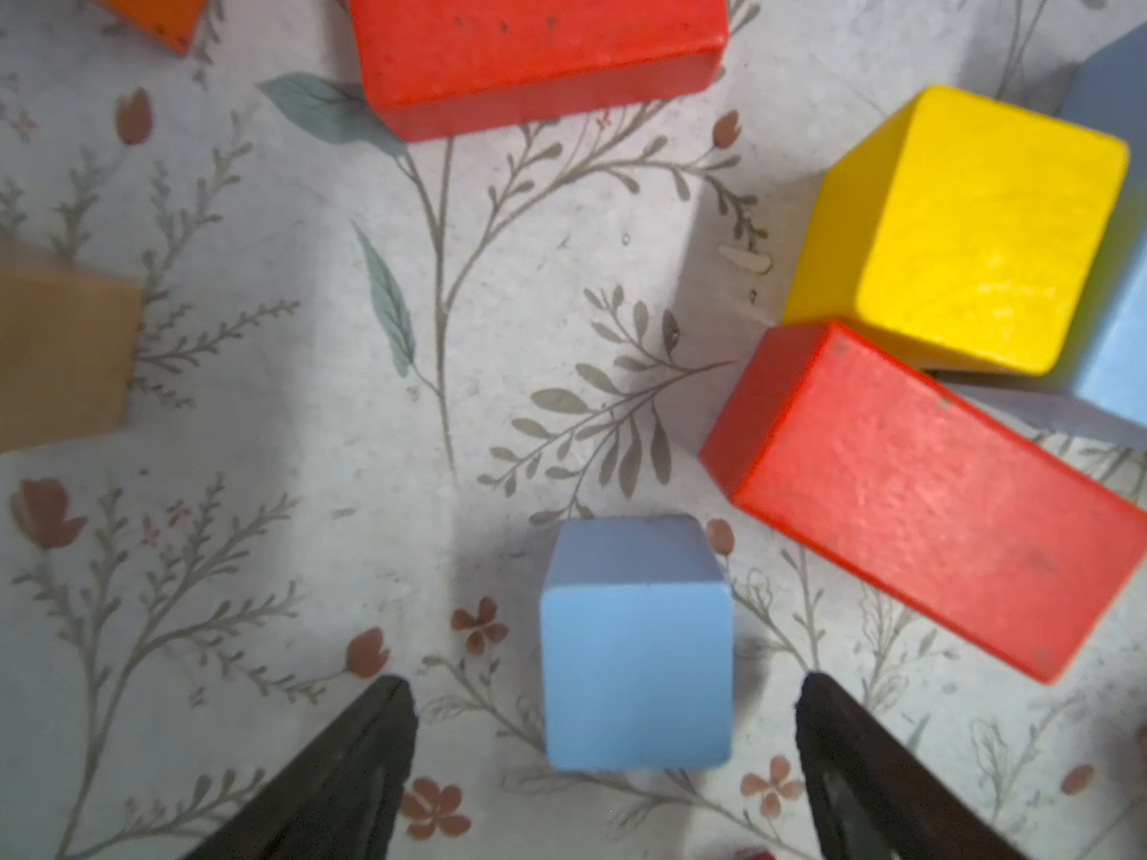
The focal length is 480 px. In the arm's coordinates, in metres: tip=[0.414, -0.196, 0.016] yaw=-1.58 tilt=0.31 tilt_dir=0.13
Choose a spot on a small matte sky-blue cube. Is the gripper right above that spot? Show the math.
Small matte sky-blue cube: at (636, 655)
Where the gripper would land: (616, 697)
Error right in the picture ≈ 0.004 m
Error up in the picture ≈ 0.019 m
Picture right, in the arm's axes = (cos(yaw), sin(yaw)) = (cos(-1.58), sin(-1.58)) = (-0.009, -1.000)
Picture up, in the arm's axes = (-sin(yaw), cos(yaw)) = (1.000, -0.009)
Move = error right × picture right + error up × picture up = 0.004 × (-0.009, -1.000) + 0.019 × (1.000, -0.009) = (0.019, -0.004) m
New position = tip + move = (0.414, -0.196) + (0.019, -0.004) = (0.433, -0.200) m
Length of the move = √(0.019² + (-0.004)²) = 0.019 m
Lined up (within 0.02 m)? 0.019 < 0.02, so yes
